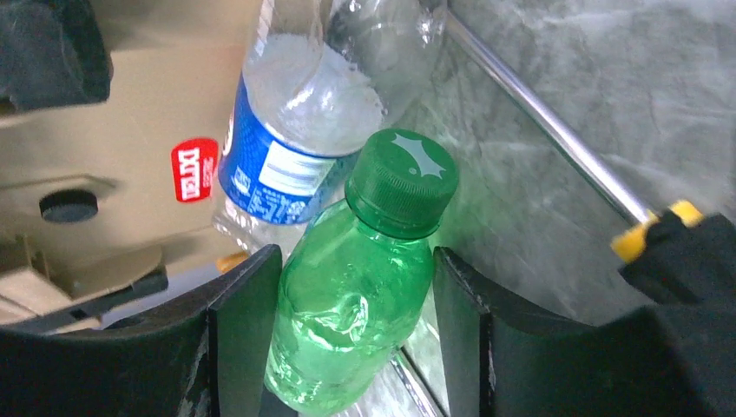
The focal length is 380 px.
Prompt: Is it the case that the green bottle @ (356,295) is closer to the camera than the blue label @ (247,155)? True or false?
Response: True

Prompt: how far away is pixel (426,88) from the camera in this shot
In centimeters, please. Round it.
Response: 14 centimeters

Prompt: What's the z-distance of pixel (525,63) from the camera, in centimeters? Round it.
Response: 10 centimeters

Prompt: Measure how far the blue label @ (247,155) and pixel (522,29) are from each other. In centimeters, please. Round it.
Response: 11 centimeters

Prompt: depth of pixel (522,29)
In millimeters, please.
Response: 102 millimeters

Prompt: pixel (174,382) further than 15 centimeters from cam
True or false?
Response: False

